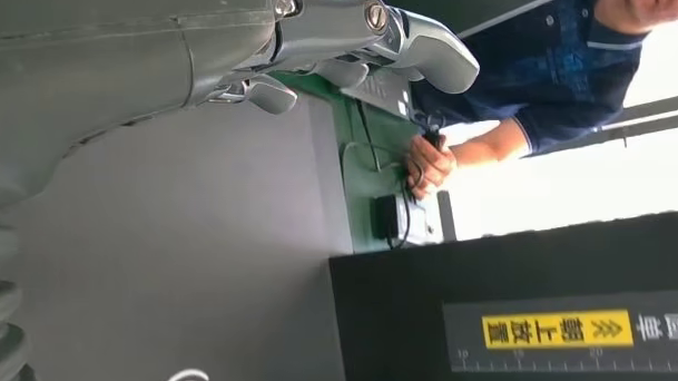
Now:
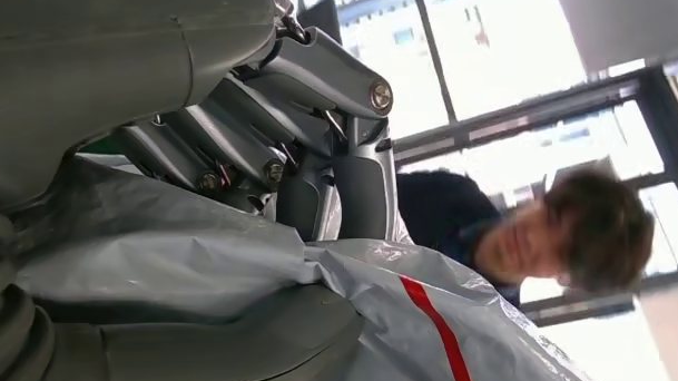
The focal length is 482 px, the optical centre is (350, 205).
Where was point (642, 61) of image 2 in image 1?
out of view
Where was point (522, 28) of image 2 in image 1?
out of view
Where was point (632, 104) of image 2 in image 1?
out of view
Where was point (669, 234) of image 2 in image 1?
out of view
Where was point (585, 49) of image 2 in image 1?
out of view
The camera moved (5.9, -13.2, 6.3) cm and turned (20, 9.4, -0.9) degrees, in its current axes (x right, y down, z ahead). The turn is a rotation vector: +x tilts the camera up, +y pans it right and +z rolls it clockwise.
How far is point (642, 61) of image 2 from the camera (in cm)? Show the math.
In image 1: out of view, so can't triangulate
Estimated depth: about 268.1 cm
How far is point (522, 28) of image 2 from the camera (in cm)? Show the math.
In image 1: out of view, so can't triangulate
Estimated depth: about 311.9 cm
